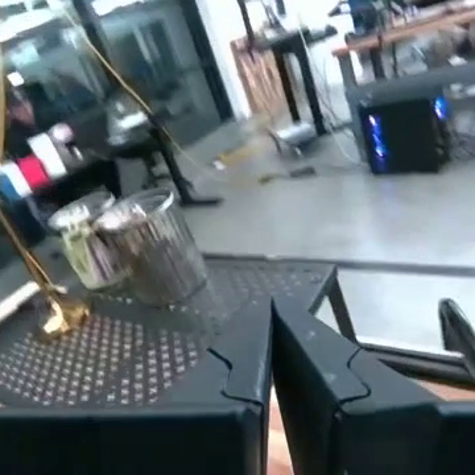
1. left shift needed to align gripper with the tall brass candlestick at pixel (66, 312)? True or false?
true
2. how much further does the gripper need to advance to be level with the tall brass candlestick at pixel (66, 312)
0.301 m
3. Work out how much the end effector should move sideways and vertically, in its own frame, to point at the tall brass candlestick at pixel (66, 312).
left by 0.192 m and down by 0.176 m
